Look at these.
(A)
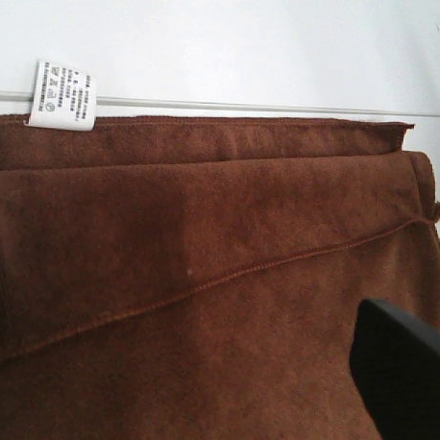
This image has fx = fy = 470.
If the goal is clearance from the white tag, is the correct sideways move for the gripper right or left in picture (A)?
right

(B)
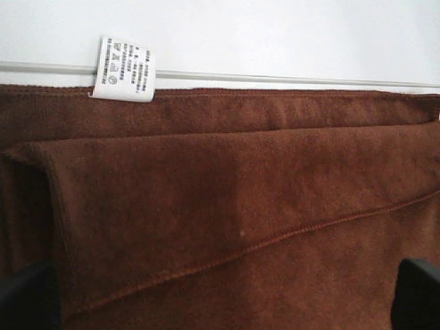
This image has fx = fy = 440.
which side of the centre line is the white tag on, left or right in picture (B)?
left

